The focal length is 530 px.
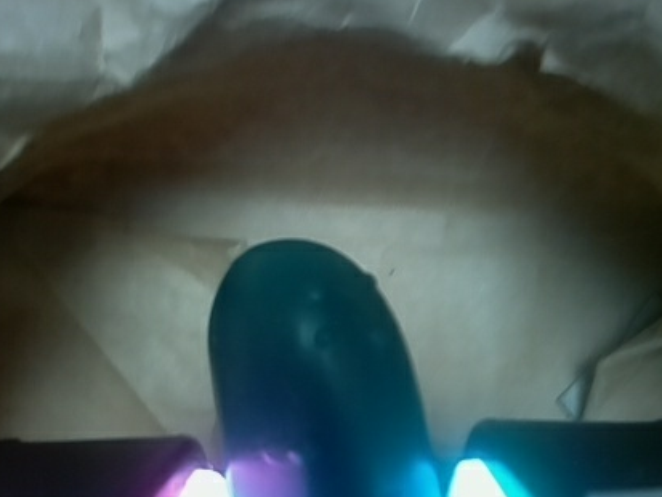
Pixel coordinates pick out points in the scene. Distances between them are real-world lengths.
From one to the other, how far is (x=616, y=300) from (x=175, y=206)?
5.68 inches

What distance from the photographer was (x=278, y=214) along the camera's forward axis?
167 mm

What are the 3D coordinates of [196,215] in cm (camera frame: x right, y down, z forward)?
(-4.2, -1.0, 16.4)

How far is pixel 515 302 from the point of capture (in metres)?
0.168

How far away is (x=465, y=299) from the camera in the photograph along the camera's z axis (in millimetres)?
168

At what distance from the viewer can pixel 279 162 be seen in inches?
6.31

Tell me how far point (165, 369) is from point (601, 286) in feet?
0.464

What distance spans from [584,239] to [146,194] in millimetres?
139

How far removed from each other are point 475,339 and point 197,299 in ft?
0.288

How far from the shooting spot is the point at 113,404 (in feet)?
0.519

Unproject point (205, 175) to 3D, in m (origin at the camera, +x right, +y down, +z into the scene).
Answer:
(-0.038, -0.022, 0.161)

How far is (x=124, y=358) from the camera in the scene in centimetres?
15.9

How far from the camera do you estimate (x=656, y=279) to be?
0.171 metres

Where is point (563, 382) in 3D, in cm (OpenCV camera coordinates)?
(7.5, 4.3, 16.8)

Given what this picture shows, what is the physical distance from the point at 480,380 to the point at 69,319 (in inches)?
5.15

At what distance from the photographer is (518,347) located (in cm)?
16.7

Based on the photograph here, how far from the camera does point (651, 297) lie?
0.171 metres
